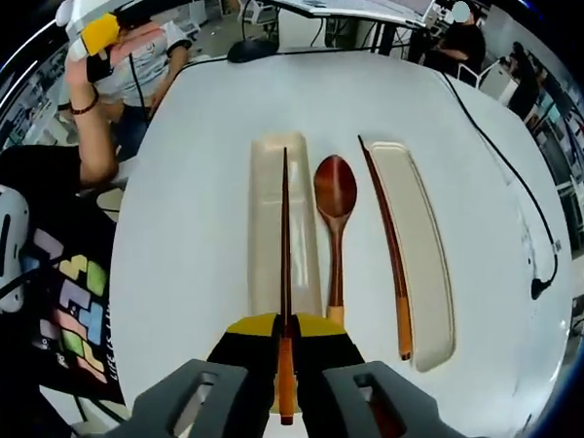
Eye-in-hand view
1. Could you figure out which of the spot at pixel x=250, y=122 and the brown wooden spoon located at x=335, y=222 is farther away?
The spot at pixel x=250, y=122.
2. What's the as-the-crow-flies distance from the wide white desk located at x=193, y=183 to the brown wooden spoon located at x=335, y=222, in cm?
14.5 centimetres.
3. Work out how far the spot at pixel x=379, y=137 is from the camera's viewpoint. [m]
0.213 metres.
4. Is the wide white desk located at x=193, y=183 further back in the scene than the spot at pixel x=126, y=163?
Nope.
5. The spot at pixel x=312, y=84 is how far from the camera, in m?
0.254 metres.
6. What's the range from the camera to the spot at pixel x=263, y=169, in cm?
19.4 centimetres.
